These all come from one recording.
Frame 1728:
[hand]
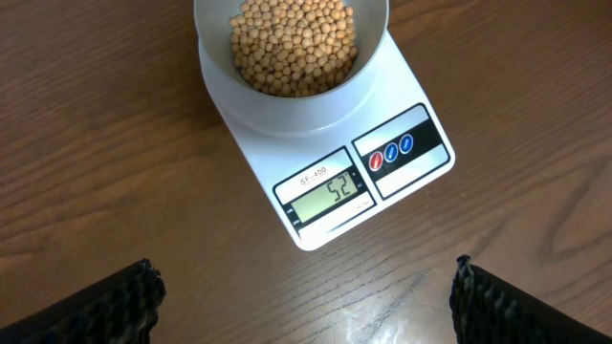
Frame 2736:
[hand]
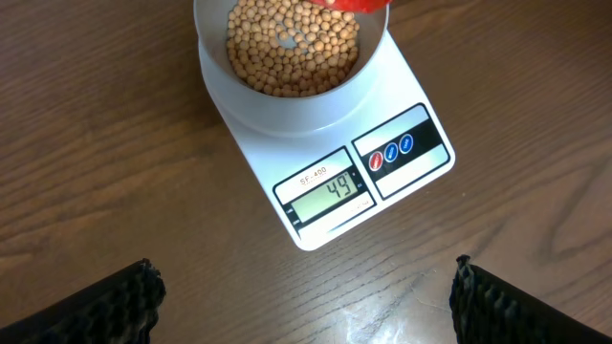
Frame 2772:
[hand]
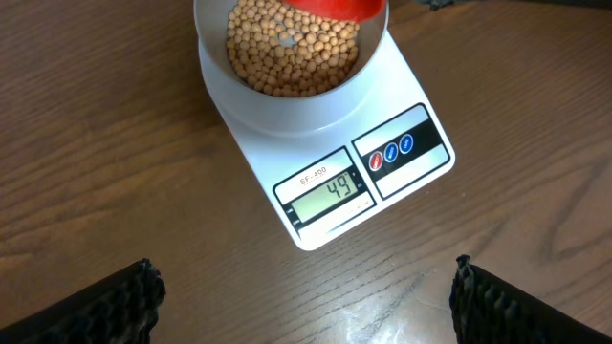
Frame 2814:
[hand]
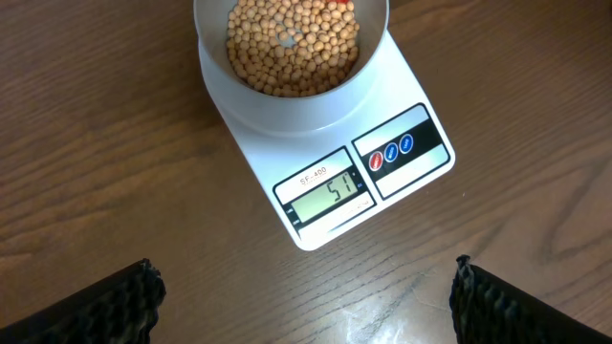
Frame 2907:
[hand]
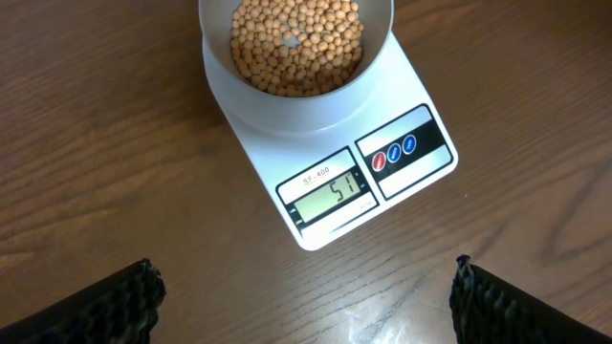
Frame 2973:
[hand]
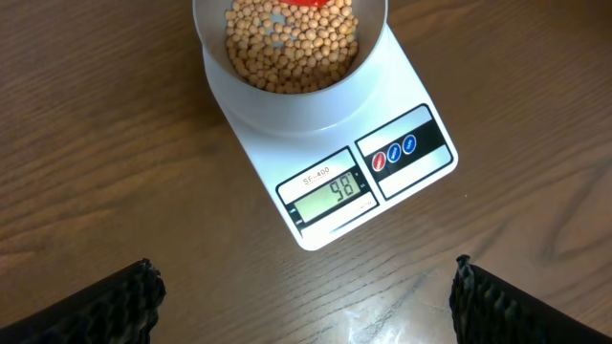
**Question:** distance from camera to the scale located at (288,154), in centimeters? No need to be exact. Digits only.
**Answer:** 24

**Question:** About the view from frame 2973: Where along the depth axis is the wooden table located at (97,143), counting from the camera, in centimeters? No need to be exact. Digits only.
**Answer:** 26

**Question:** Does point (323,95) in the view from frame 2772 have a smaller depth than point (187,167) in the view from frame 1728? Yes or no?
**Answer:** Yes

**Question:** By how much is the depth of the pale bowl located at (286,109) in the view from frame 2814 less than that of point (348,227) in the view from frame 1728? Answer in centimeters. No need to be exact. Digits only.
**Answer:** 4

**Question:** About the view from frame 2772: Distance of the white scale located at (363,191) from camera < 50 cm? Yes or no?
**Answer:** Yes

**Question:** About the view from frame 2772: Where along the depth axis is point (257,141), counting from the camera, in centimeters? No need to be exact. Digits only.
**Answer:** 24

